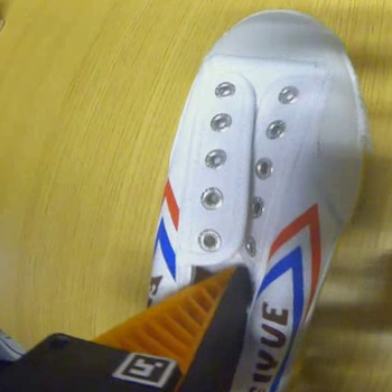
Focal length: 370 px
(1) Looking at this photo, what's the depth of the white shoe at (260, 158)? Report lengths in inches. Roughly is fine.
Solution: About 6 in from the camera.
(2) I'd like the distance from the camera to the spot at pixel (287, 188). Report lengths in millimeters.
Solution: Approximately 147 mm.
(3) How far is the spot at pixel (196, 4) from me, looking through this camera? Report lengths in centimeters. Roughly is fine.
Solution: The depth is 24 cm.
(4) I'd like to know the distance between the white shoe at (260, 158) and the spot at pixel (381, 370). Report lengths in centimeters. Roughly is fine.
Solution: Estimated: 14 cm.
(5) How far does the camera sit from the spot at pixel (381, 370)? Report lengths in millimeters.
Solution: Somewhere near 150 mm.
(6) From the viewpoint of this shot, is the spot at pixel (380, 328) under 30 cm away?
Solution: yes
